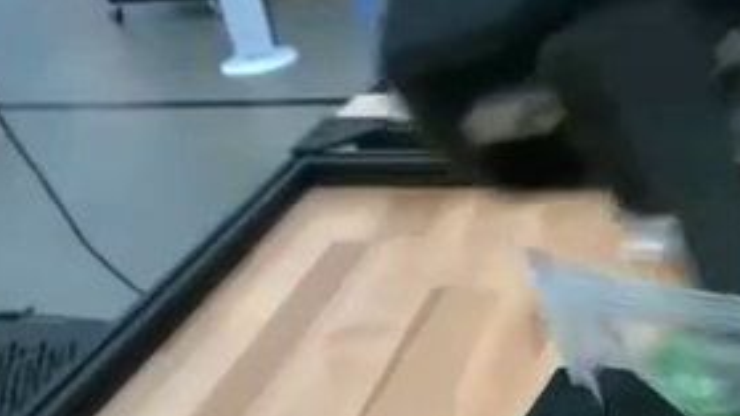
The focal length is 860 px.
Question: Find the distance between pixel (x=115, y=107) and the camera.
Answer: 3.55 m.

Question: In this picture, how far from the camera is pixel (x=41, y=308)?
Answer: 2.21 m.

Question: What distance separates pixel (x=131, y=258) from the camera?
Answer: 2.37 m.

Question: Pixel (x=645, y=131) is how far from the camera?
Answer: 0.14 m.

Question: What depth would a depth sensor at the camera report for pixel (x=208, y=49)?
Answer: 4.06 m.

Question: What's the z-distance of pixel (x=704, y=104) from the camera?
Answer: 0.14 m.

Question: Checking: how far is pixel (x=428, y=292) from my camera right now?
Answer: 0.50 m.

